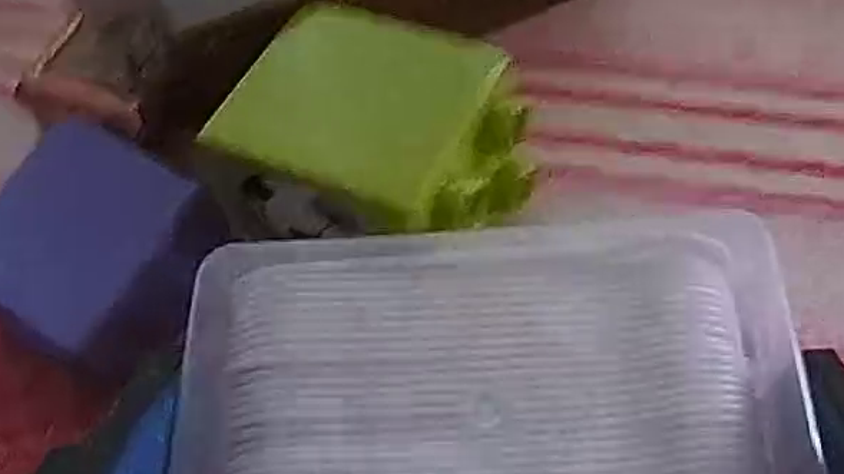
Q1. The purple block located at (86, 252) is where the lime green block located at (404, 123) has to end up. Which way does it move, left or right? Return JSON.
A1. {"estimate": "left"}

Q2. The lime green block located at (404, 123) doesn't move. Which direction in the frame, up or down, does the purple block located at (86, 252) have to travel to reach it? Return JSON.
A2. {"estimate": "up"}

